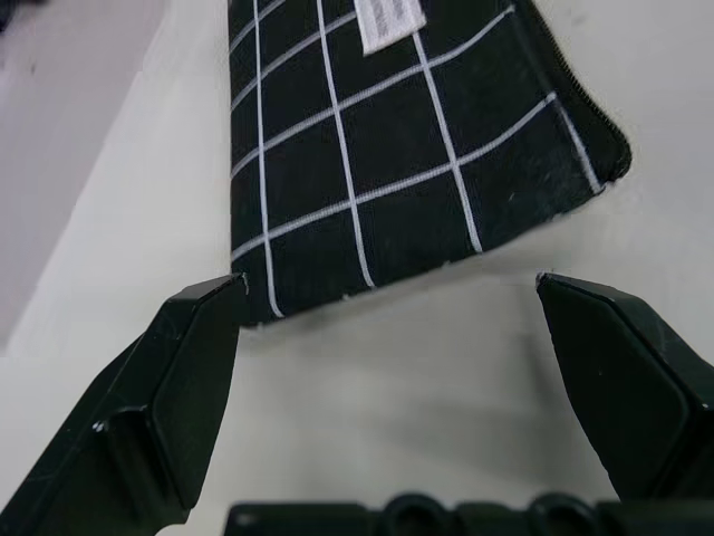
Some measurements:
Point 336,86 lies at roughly 0.167 m from the camera.
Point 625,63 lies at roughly 0.127 m from the camera.
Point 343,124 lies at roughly 0.160 m from the camera.
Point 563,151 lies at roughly 0.113 m from the camera.
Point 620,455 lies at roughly 0.074 m from the camera.
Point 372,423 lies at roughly 0.130 m from the camera.
